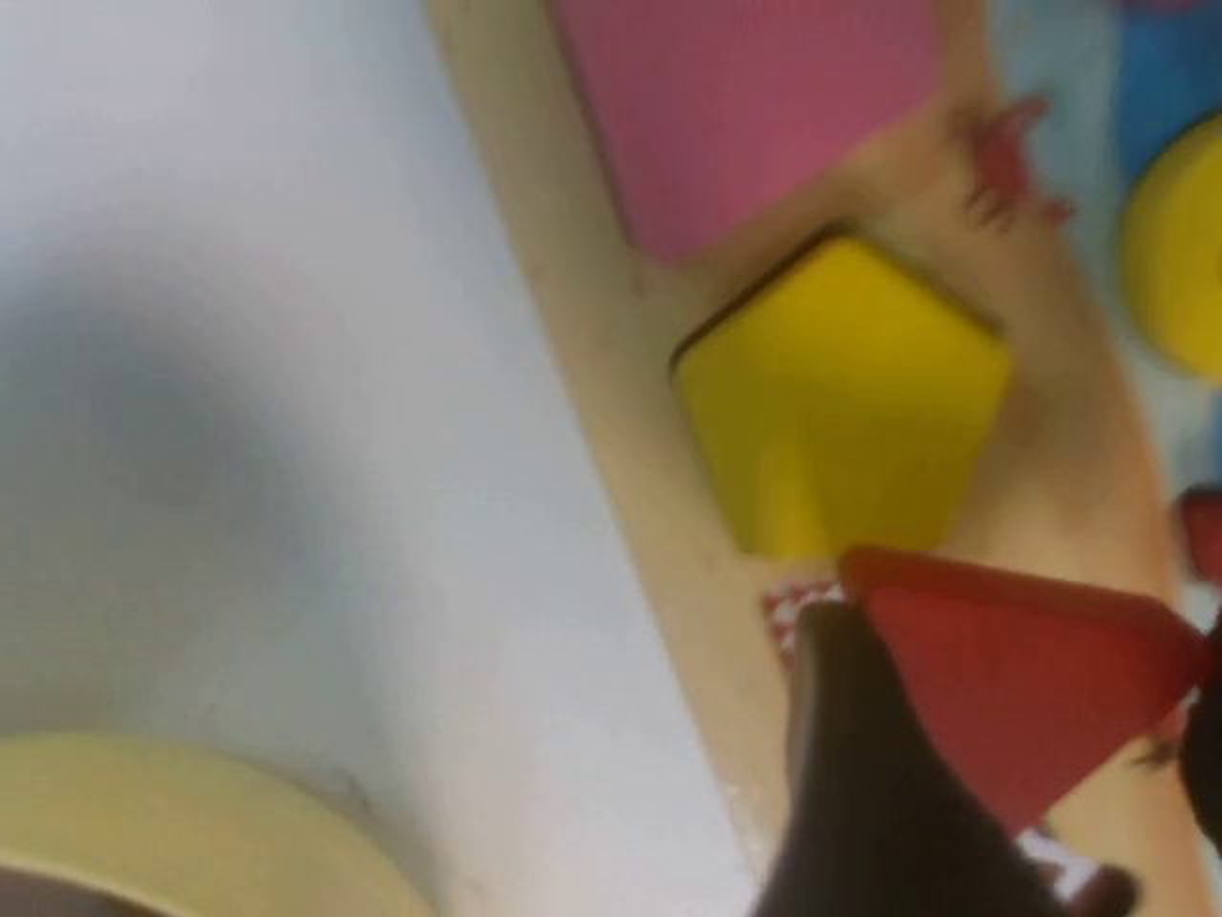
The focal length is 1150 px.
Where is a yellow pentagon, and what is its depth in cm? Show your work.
Position in the image: (841, 392)
Endpoints: (738, 545), (924, 279)
Size in the image = sqrt((924 - 738)^2 + (545 - 279)^2) = 325 px
True size: about 4.0 cm
Depth = focal length * true size / size in the image = 1150 * 4.0 / 325 = 14.2 cm
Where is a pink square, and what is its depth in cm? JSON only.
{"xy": [755, 96], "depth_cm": 13.0}
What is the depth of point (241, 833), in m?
0.144
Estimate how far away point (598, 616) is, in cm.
16.0
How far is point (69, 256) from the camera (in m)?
0.149
